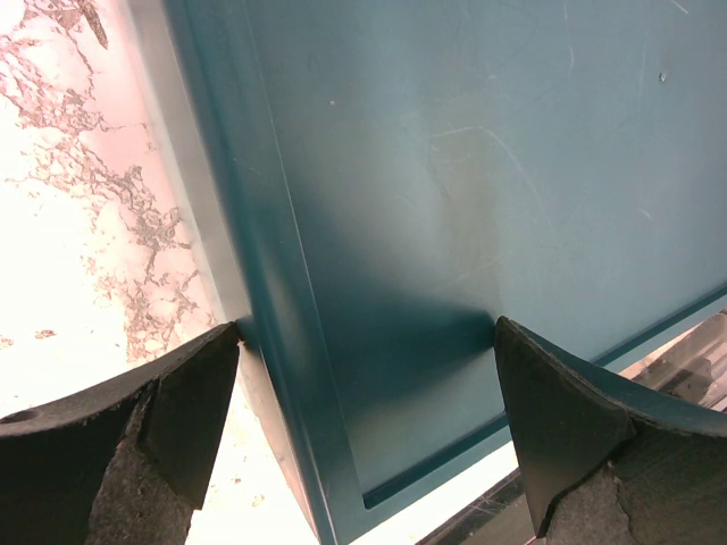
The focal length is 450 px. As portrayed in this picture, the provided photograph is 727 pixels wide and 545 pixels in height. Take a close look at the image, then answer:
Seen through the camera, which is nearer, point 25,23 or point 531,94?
point 531,94

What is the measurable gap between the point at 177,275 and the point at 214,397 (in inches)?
5.72

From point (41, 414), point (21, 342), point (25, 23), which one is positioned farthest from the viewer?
point (21, 342)

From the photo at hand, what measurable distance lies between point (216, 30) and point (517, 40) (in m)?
0.083

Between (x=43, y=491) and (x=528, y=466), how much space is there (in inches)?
4.13

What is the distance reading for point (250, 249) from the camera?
0.099 m

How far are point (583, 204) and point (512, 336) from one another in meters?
0.058

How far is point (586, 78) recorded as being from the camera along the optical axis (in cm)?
13.9

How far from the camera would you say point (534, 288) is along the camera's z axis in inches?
5.88

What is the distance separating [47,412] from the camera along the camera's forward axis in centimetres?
7.6

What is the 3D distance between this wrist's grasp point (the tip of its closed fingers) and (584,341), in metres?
0.087

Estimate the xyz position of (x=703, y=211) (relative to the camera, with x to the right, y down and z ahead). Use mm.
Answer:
(144, -27, 190)

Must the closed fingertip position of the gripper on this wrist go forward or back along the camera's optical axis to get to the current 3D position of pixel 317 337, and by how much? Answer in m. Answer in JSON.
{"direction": "back", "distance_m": 0.039}

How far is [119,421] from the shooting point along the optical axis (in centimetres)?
7.7

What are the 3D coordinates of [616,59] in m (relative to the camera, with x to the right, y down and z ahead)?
(0.080, -0.070, 0.143)

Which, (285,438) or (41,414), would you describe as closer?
(41,414)

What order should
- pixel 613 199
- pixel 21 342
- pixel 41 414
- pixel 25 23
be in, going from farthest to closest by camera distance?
pixel 21 342, pixel 25 23, pixel 613 199, pixel 41 414

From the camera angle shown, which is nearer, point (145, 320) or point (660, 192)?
point (660, 192)

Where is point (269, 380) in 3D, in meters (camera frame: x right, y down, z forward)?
(-0.026, 0.027, 0.113)

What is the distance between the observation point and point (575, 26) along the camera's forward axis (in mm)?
132

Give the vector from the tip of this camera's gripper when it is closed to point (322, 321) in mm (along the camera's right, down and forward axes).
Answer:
(-10, -7, -36)

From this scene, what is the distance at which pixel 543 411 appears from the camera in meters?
0.106

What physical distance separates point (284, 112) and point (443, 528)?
419mm

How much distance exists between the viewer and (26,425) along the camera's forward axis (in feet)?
0.219

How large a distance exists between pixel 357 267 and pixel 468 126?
50 millimetres

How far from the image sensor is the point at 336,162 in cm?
10.7

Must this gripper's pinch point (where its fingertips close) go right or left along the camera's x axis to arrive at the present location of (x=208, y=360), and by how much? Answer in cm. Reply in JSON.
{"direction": "left", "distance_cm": 4.2}
